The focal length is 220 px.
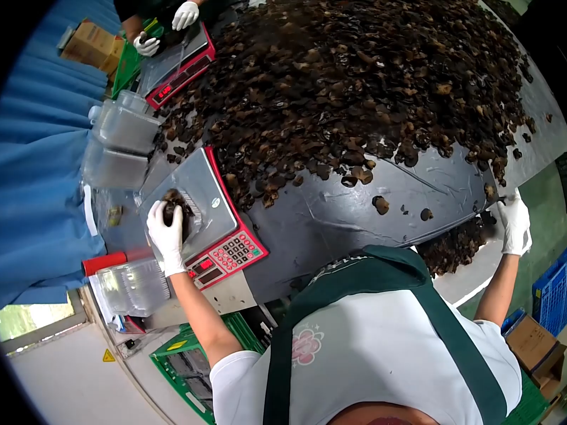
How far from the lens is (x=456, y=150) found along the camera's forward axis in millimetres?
401

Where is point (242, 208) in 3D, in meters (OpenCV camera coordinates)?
(-0.104, -0.011, 0.551)

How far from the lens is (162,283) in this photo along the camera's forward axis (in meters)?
0.61

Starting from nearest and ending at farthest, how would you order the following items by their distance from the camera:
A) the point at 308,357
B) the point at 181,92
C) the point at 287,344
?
the point at 308,357 < the point at 287,344 < the point at 181,92

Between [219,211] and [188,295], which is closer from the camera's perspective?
[188,295]

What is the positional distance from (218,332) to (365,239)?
1.263 ft

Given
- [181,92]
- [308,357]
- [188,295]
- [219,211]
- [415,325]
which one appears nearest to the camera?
[415,325]

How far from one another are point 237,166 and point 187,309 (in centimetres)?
36.3

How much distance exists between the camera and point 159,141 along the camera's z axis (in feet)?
2.11

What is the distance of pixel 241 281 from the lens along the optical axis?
56.6 centimetres

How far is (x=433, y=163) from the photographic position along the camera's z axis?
0.43m

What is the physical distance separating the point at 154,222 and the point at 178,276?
128 mm

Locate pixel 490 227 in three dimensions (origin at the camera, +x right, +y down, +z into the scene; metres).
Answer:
(1.025, 0.071, 0.715)

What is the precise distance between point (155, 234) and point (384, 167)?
1.782 feet

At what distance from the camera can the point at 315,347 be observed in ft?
0.71

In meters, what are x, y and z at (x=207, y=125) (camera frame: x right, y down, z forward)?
(-0.232, -0.258, 0.592)

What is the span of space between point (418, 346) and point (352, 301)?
10.1 cm

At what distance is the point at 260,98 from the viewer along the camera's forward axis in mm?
523

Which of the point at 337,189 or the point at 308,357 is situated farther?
the point at 337,189

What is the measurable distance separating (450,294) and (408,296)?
662 millimetres

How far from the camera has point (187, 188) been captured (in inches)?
19.31

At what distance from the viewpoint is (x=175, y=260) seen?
1.362 feet

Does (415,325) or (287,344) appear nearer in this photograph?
(415,325)
